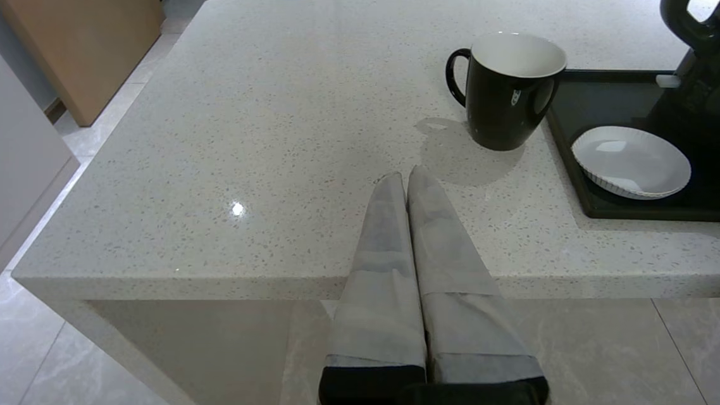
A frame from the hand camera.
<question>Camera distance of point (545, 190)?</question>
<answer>Approx. 40.4 cm</answer>
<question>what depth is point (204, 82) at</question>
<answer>Approx. 56.9 cm</answer>
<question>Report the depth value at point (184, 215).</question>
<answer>Approx. 40.3 cm</answer>
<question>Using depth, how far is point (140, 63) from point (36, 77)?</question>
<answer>Approx. 70.7 cm</answer>
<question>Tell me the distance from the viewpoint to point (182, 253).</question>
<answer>Approx. 37.1 cm</answer>
